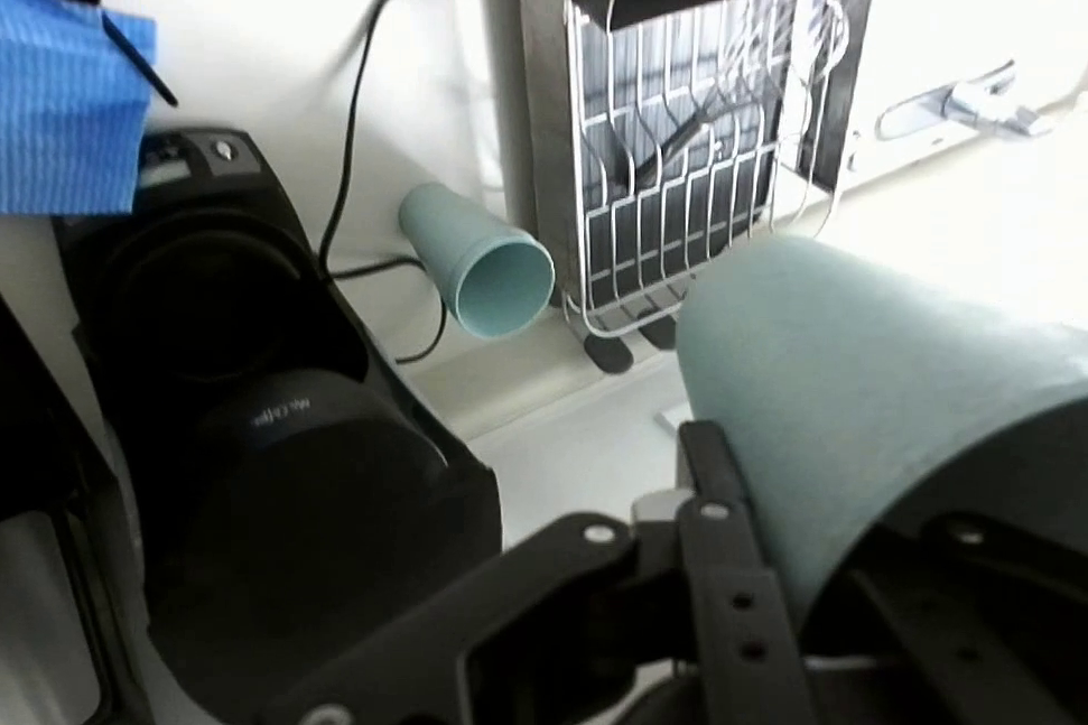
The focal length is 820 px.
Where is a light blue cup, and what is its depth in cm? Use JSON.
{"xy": [489, 265], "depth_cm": 68.1}
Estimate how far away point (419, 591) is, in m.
0.525
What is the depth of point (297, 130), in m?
0.639
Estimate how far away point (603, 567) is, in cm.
11.4
